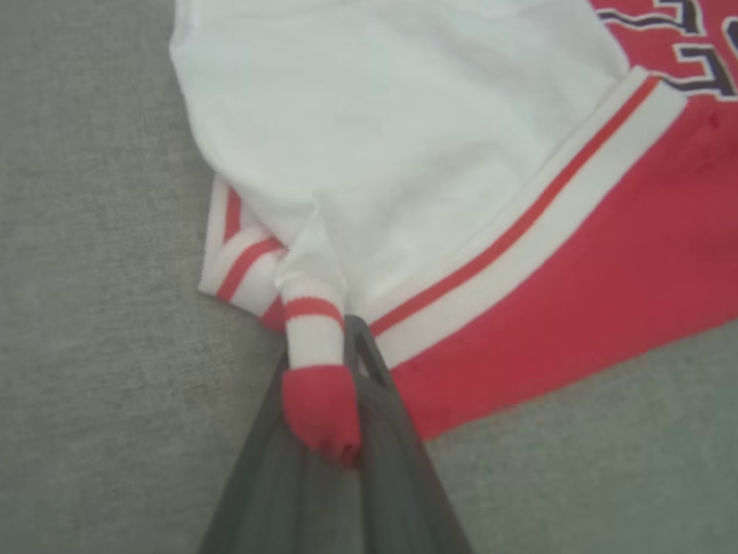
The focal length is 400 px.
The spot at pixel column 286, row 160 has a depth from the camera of 9.9 centimeters.
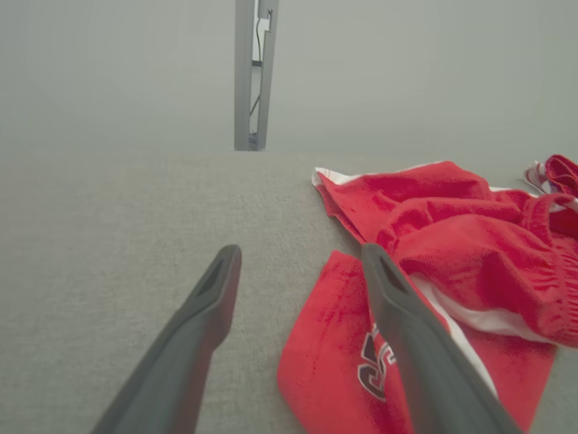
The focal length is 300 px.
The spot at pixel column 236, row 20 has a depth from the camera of 53.4 centimeters.
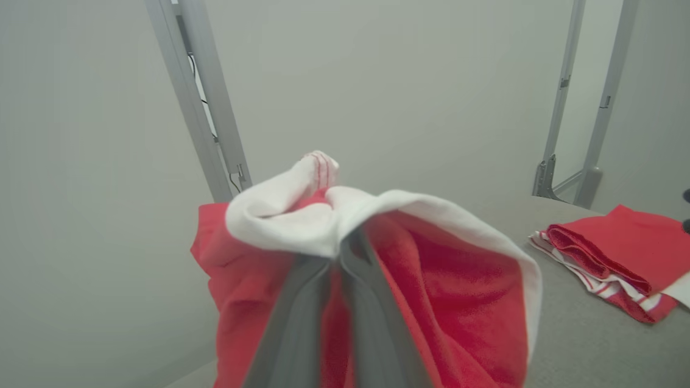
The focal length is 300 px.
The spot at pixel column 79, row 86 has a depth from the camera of 37.2 centimeters.
